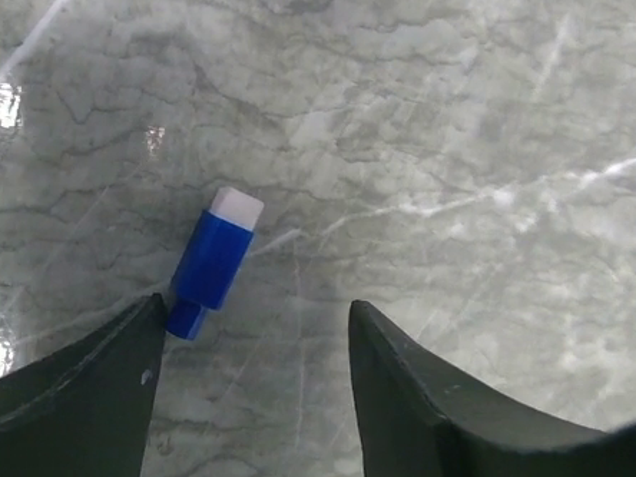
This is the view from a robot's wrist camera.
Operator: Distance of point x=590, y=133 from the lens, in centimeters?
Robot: 19.7 cm
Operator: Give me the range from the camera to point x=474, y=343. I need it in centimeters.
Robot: 19.5 cm
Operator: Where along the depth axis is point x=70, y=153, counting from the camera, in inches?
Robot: 5.3 in
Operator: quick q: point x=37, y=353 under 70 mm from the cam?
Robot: no
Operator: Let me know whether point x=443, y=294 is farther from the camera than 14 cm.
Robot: yes
